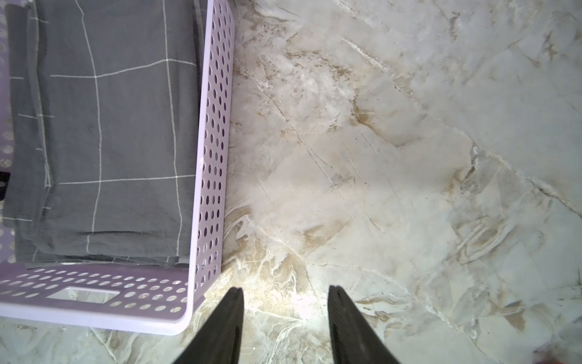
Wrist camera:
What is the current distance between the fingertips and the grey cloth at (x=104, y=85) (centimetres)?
approx 26.2 cm
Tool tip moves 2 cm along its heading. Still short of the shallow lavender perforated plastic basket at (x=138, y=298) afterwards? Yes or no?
Yes.
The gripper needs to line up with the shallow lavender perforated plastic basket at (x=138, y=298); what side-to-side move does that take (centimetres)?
13.9 cm left, more or less.
